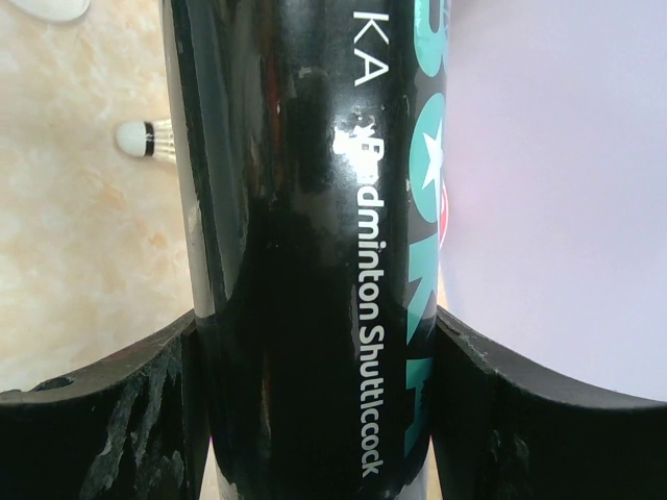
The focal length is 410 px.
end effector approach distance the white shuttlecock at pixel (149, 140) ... 18.8 centimeters
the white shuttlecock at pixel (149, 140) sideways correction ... left 13.7 centimeters
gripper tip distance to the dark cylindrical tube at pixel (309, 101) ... 8.9 centimeters
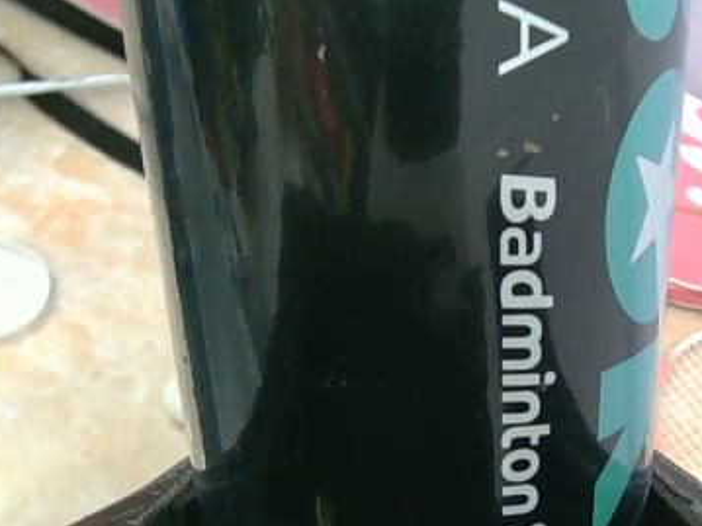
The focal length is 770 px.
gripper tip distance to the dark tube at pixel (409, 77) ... 9.1 centimeters
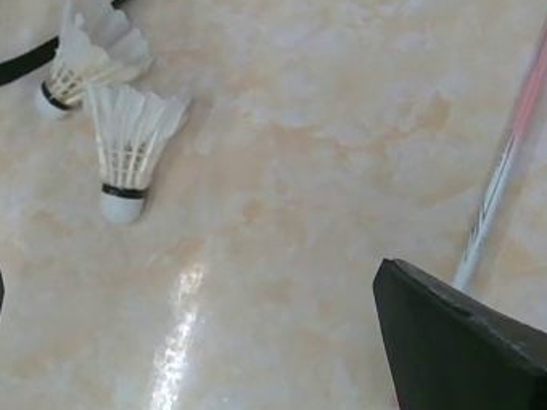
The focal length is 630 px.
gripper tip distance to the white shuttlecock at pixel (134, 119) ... 21.8 centimeters
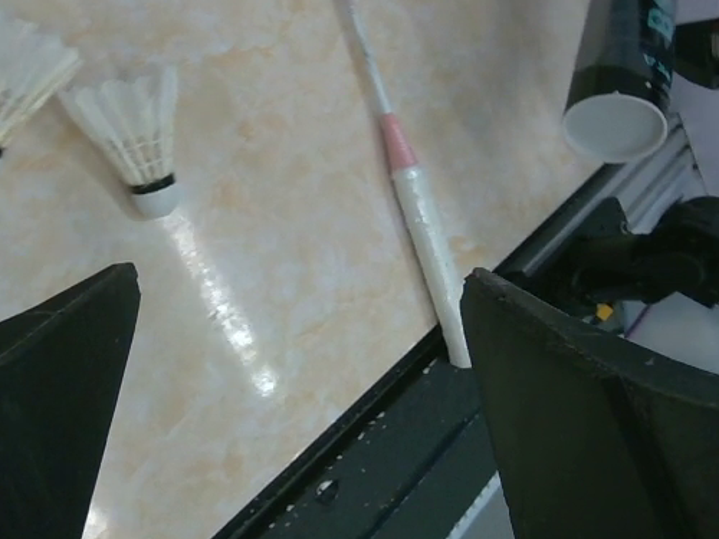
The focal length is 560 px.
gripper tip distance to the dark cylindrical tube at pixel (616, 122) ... 33.6 centimeters
